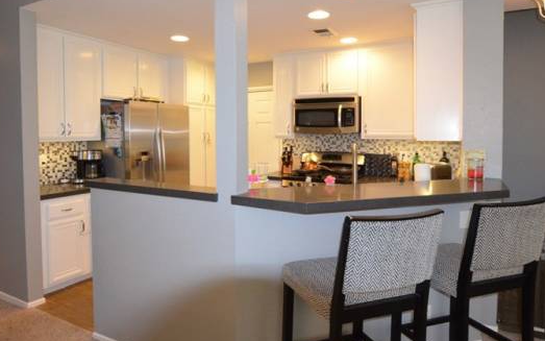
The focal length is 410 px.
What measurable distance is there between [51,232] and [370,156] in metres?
3.27

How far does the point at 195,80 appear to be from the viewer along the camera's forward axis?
4.87 meters

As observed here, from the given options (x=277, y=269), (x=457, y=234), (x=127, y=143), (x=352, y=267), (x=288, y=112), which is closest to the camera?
(x=352, y=267)

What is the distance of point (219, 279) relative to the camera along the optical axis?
2.09 m

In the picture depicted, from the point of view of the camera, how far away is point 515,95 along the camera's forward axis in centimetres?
441

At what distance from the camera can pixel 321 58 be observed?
14.8ft

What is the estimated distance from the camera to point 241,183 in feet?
6.67

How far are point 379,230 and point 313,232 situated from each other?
2.29 ft

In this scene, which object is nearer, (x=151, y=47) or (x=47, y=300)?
(x=47, y=300)

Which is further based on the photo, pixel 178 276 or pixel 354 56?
pixel 354 56

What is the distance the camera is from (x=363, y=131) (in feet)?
14.5

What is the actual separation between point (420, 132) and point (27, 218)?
2.96 m

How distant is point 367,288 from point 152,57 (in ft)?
12.6

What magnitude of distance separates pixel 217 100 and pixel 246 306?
1032 millimetres

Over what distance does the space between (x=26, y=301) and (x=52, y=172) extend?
132 cm

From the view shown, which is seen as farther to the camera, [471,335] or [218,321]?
[471,335]

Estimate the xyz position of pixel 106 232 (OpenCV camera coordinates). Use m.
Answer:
(-1.01, 0.37, 2.46)

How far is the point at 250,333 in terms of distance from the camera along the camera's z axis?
211cm

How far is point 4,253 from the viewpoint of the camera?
10.4 ft

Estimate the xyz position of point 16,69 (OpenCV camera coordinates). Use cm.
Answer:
(-192, -76, 294)

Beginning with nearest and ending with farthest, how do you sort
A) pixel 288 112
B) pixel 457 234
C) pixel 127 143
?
1. pixel 457 234
2. pixel 127 143
3. pixel 288 112

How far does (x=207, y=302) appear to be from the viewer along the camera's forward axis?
2.14m

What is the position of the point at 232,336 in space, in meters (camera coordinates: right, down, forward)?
(-0.20, 0.82, 2.08)
